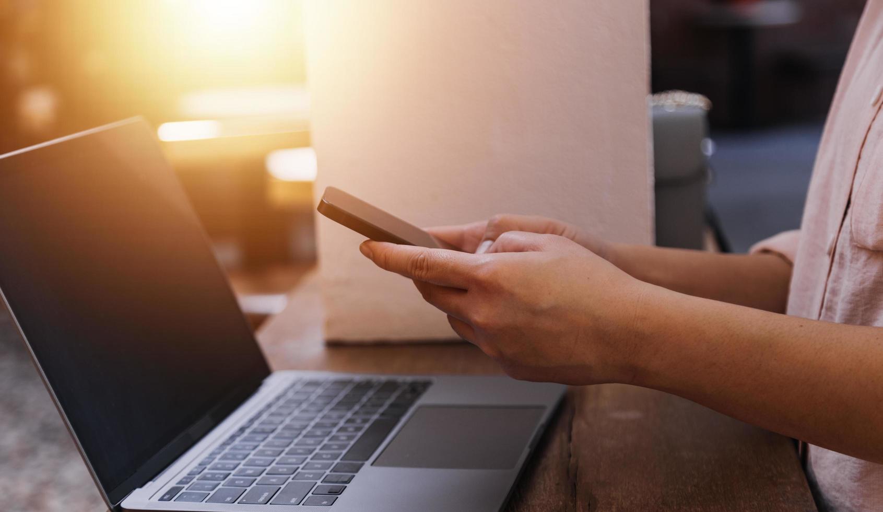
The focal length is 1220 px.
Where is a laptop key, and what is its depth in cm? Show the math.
Pixel: (369, 440)
Edges: (342, 460), (393, 419)
Size in the image = sqrt((393 - 342)^2 + (460 - 419)^2) = 65 px
True size ≈ 4.8 cm
Distance from the camera = focal length * true size / size in the image = 1220 * 4.8 / 65 = 90.1 cm
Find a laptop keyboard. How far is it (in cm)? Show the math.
Pixel: (299, 445)
Edges: (162, 500), (429, 384)
Size in the image = sqrt((429 - 162)^2 + (500 - 384)^2) = 291 px
True size ≈ 21.4 cm
Distance from the camera = focal length * true size / size in the image = 1220 * 21.4 / 291 = 89.7 cm
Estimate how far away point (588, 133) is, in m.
1.126
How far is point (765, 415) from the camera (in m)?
0.762
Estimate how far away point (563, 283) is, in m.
0.771
